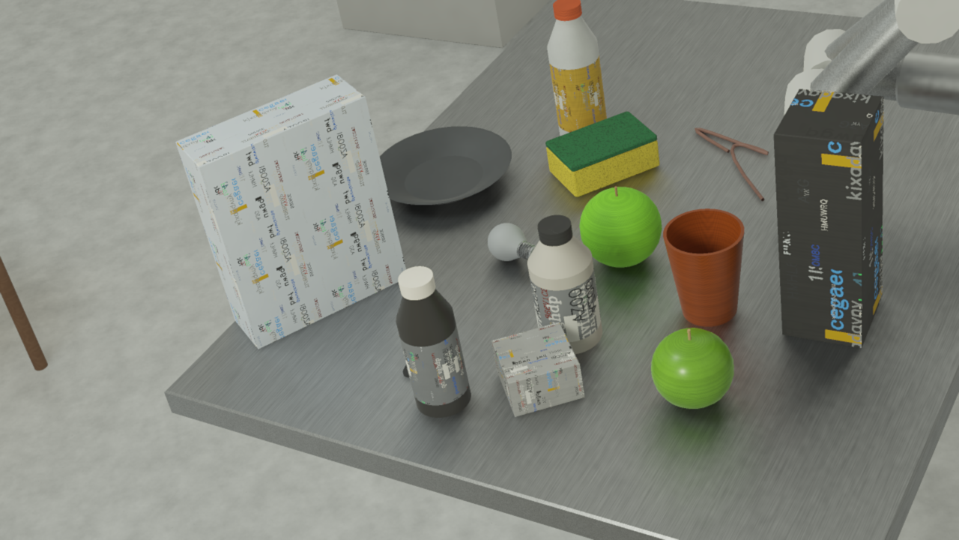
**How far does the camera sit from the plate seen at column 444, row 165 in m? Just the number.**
1.6

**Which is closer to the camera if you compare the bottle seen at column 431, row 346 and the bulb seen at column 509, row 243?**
bottle

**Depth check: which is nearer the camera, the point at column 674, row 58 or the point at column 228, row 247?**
point at column 228, row 247

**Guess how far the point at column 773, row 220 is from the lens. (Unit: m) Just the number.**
1.4

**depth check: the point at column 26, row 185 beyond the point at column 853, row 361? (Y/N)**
Y.

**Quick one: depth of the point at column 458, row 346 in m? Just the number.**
1.2

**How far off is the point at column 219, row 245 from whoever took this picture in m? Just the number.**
1.3

